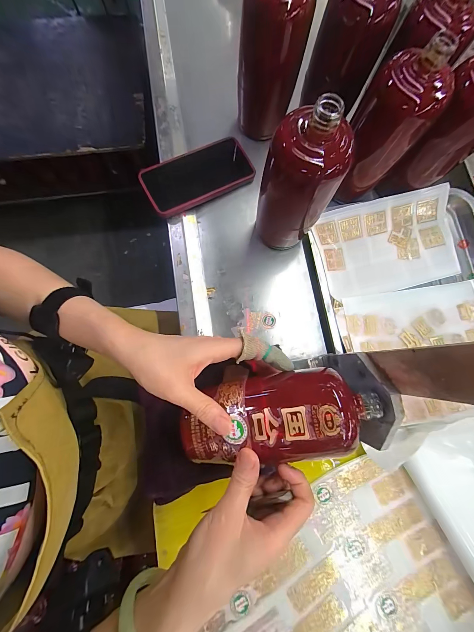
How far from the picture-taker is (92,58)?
87.1 centimetres

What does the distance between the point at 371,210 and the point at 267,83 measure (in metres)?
0.24

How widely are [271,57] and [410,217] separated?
29.7cm

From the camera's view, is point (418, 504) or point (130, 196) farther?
point (130, 196)

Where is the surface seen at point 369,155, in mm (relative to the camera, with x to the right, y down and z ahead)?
(181, -219, 347)

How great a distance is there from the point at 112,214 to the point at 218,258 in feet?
3.26

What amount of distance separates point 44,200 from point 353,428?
1357 mm

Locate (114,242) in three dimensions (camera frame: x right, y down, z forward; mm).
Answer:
(-538, -324, 1118)

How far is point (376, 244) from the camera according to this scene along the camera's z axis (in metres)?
0.39

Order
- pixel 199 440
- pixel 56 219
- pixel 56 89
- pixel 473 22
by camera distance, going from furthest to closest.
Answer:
pixel 56 219
pixel 56 89
pixel 473 22
pixel 199 440

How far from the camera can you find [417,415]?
0.34 meters

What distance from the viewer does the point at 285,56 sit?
1.080 ft

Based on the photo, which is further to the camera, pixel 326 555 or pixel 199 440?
pixel 326 555

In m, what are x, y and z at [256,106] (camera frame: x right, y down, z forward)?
(0.031, -0.327, 0.396)

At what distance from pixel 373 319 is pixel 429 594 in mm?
332

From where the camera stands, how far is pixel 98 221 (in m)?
1.16

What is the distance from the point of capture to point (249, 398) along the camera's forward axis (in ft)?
0.84

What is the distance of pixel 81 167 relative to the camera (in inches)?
39.61

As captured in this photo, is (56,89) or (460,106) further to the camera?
(56,89)

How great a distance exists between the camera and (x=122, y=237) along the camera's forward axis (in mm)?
1131

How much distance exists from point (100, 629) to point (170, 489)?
0.11 m

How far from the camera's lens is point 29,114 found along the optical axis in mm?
869

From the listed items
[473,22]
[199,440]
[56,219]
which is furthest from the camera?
[56,219]
